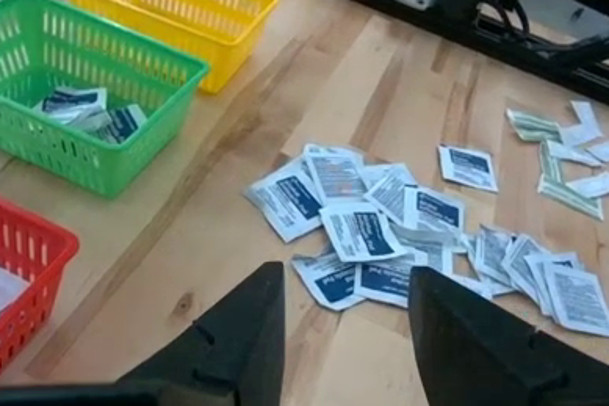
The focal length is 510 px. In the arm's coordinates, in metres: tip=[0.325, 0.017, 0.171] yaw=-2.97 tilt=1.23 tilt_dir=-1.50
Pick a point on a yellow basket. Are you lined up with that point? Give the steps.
Yellow basket: at (179, 2)
Going straight down, the gripper lands: below the picture
Offset right in the picture ~ -0.103 m
Offset up in the picture ~ 0.414 m
Picture right, in the arm's axes = (cos(yaw), sin(yaw)) = (cos(-2.97), sin(-2.97)) = (-0.985, -0.171)
Picture up, in the arm's axes = (-sin(yaw), cos(yaw)) = (0.171, -0.985)
Move = offset right * picture right + offset up * picture up = -0.103 * (-0.985, -0.171) + 0.414 * (0.171, -0.985) = (0.172, -0.390) m
New position = tip + move = (0.325, 0.017) + (0.172, -0.390) = (0.497, -0.373) m
Length of the move = sqrt(0.172**2 + (-0.390)**2) = 0.426 m
Lined up (within 0.02 m)? 0.426 >= 0.02, so no
